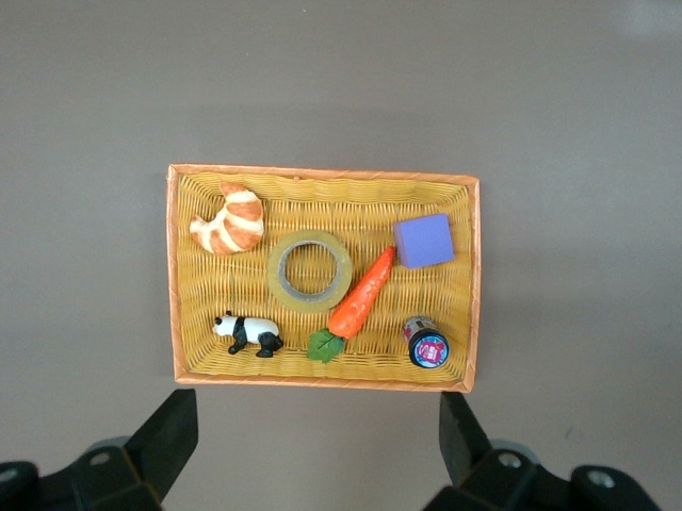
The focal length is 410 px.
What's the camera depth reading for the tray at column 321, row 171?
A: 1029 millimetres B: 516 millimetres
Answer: B: 516 millimetres
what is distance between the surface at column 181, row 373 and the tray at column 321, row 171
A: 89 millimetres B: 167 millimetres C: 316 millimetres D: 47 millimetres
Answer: C: 316 millimetres
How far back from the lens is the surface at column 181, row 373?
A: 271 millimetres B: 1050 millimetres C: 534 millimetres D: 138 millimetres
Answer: C: 534 millimetres
